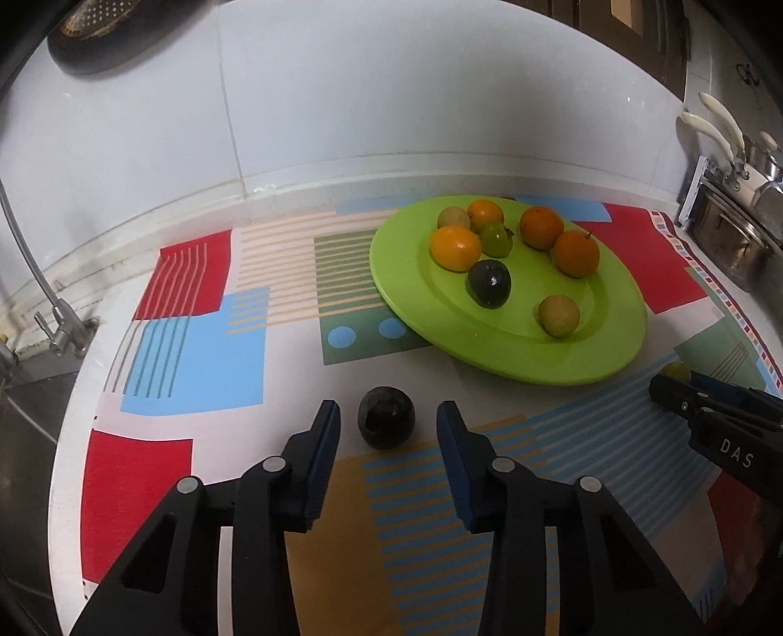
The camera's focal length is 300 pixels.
- which direction does the dark plum need to be dragged to reach the green plate near <509, 362>, right or left? Answer in JSON.
- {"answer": "right"}
- Looking at the gripper camera image, is the dark plum narrower than 5 cm? Answer in JSON.
- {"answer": true}
